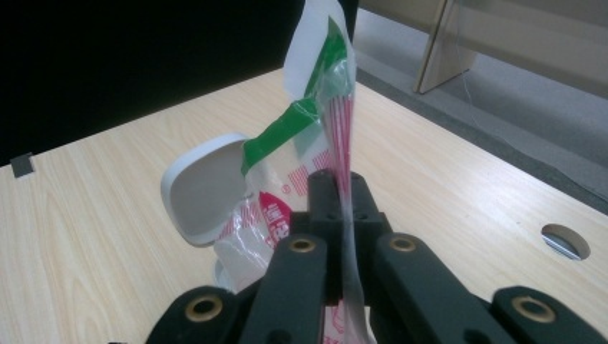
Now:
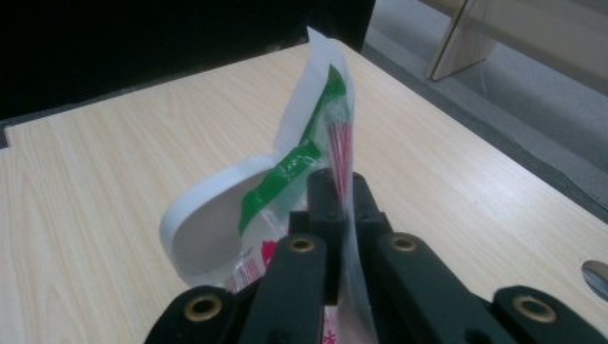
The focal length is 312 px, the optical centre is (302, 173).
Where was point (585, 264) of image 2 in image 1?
[544, 227]
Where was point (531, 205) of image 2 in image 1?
[495, 183]
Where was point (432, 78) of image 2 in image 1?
[419, 91]
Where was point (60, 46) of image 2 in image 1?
[72, 88]
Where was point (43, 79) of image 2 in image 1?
[58, 118]
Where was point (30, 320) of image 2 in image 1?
[60, 305]
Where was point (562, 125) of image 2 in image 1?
[550, 123]
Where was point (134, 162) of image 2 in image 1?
[140, 175]
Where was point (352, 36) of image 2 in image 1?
hidden
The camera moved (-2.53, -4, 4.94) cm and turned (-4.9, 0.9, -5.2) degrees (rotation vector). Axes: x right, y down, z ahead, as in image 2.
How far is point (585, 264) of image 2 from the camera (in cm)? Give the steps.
Match in image 1: (544, 227)
Lens distortion: small
Corrected for the turn = (544, 227) rotated by (4.9, -0.9, 5.2) degrees = (528, 220)
Parallax in x = 528 - 585 = -57 px
Pixels from centre = 528 - 302 = 226 px
Depth = (focal length * move right - pixels from centre * move ahead) / parallax = (312 * (-2.53) - 226 * 4.94) / (-57) = (-789.36 - 1116.44) / (-57) = -1905.8 / (-57) = 33.4 cm
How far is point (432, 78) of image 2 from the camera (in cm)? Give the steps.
Match in image 1: (419, 91)
Lens distortion: small
Corrected for the turn = (419, 91) rotated by (4.9, -0.9, 5.2) degrees = (425, 73)
Parallax in x = 425 - 432 = -7 px, too small to triangulate
Depth by eye ~ 177.3 cm
